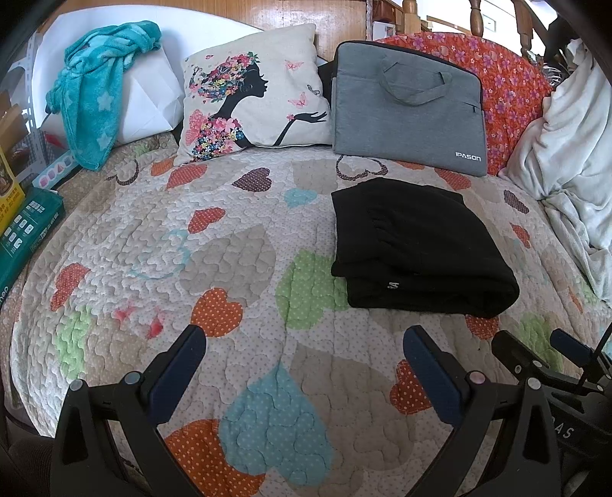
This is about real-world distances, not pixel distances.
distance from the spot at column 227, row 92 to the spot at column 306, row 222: 36.4 cm
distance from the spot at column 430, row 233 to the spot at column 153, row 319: 28.9 cm
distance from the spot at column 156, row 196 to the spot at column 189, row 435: 40.6 cm
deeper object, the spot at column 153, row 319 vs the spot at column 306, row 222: the spot at column 306, row 222
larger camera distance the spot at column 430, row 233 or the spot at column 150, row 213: the spot at column 150, row 213
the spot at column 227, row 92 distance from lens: 39.3 cm
